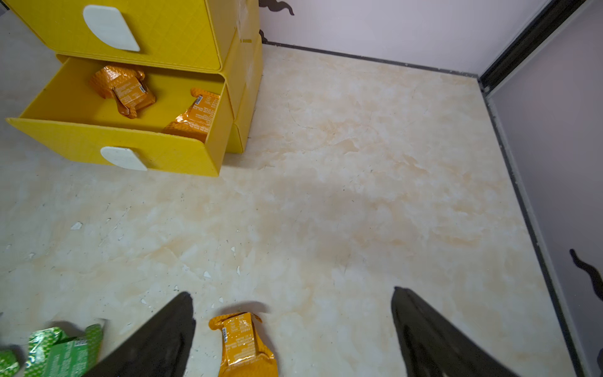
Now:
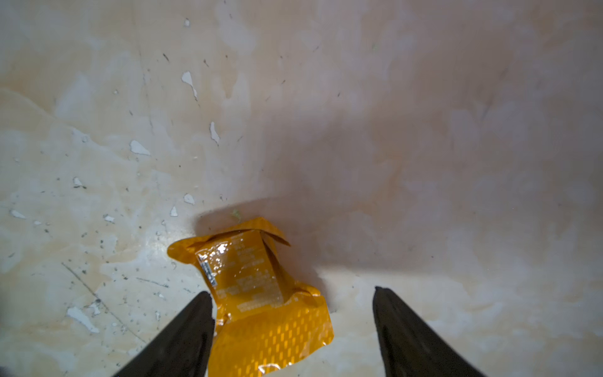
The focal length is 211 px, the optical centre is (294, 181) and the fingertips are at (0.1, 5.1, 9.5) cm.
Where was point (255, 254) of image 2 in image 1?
[246, 325]
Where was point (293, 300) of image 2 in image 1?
[259, 358]
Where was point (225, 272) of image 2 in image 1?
[232, 334]
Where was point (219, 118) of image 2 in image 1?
[241, 265]
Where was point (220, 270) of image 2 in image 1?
[230, 333]
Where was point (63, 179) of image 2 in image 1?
[170, 286]
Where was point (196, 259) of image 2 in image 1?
[220, 326]
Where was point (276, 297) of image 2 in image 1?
[252, 351]
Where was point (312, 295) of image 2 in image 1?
[269, 357]
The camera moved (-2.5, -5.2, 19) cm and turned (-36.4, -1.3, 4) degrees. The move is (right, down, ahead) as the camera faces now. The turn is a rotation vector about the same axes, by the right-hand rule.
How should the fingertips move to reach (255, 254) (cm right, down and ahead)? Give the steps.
In image 1: (246, 325)
Lens distortion: small, but non-square pixels can throw off triangulation
Estimated depth ~ 10.7 cm
Right of the camera ~ -2.0 cm
Down from the camera ~ 3.4 cm
Offset = (right, down, depth) - fingertips = (-2.0, 3.4, 10.7) - (0.1, 5.1, 9.5) = (-2.1, -1.7, 1.2) cm
Between the fingers? no
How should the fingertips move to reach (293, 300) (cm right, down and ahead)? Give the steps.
In image 1: (259, 358)
Lens distortion: small, but non-square pixels can throw off triangulation
Estimated depth ~ 11.8 cm
Right of the camera ~ -0.1 cm
Down from the camera ~ 6.2 cm
Offset = (right, down, depth) - fingertips = (-0.1, 6.2, 11.8) - (0.1, 5.1, 9.5) = (-0.2, 1.1, 2.3) cm
Between the fingers? no
